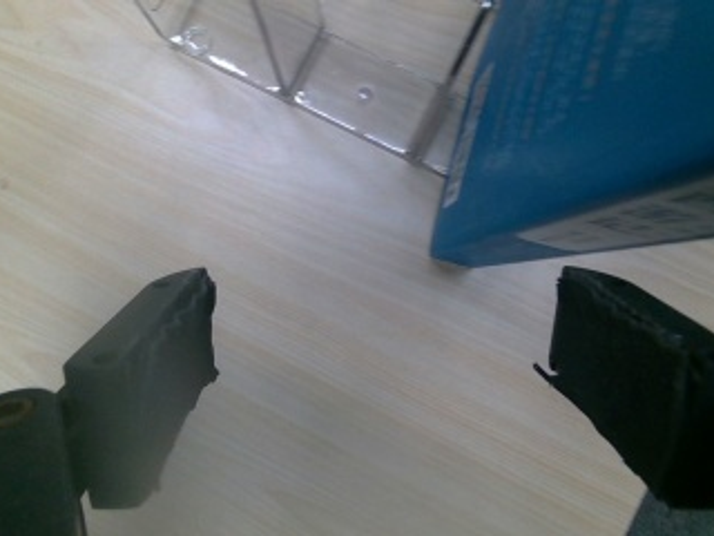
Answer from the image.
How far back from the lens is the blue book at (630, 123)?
Around 9.2 cm
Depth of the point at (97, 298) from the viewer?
Around 26.7 cm
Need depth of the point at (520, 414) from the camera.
Around 26.5 cm
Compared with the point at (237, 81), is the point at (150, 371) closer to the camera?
Yes
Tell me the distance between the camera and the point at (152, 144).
Around 27.1 cm
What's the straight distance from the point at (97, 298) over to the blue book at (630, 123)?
Around 26.8 cm
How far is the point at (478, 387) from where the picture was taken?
Around 26.6 cm
